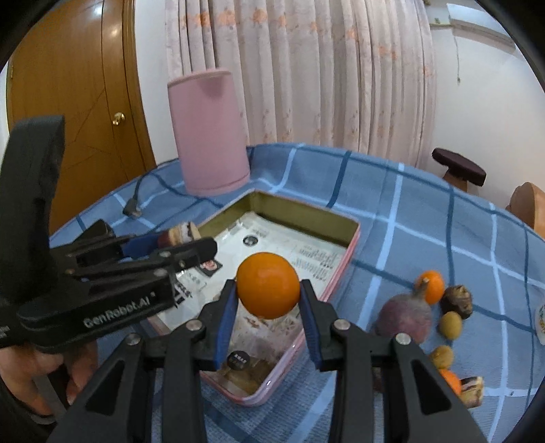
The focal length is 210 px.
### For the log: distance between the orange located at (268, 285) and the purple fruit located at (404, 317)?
110 mm

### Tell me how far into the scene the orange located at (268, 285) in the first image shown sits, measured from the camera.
102 mm

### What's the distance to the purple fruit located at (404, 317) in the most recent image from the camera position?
122 mm

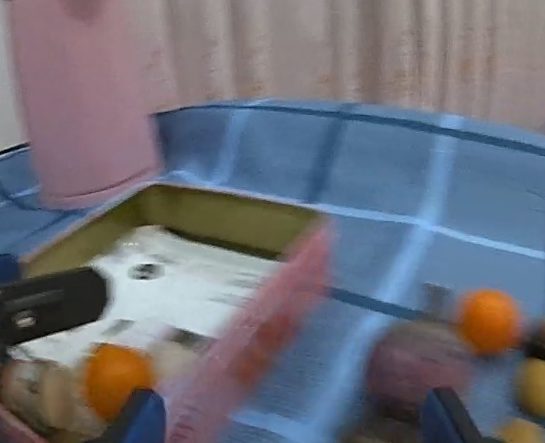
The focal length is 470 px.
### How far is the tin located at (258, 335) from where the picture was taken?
212 mm

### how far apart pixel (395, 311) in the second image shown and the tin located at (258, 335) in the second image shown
93 mm

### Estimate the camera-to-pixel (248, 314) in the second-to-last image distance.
183 mm

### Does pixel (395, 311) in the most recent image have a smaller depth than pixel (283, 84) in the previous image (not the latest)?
yes

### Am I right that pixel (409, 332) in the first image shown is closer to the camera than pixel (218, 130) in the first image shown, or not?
yes

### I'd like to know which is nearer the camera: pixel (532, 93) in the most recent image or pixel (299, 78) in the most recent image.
pixel (299, 78) in the most recent image

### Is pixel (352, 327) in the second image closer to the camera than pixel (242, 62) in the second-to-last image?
yes

